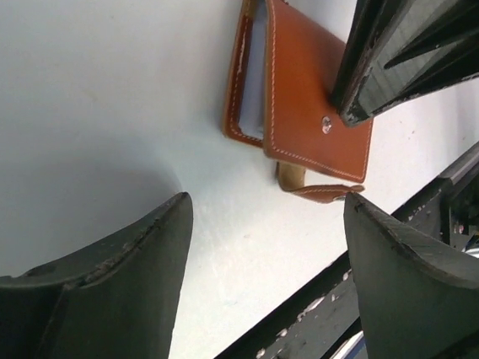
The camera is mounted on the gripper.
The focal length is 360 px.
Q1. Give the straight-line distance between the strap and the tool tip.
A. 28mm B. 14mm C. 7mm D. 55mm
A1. D. 55mm

